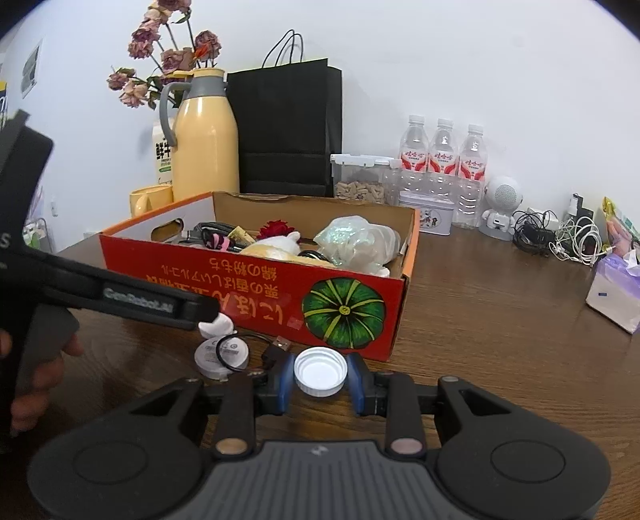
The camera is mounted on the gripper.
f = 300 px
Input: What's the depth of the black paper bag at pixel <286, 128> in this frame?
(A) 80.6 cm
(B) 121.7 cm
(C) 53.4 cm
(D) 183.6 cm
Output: (C) 53.4 cm
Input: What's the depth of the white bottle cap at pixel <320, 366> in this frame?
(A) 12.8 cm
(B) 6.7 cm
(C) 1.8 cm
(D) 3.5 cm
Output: (A) 12.8 cm
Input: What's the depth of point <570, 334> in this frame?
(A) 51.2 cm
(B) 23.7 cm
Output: (B) 23.7 cm
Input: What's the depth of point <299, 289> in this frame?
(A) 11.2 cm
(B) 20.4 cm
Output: (B) 20.4 cm
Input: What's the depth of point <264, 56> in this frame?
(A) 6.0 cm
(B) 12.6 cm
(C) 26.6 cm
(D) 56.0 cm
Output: (D) 56.0 cm
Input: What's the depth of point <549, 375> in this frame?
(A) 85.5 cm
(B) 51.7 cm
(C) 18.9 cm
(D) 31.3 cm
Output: (C) 18.9 cm
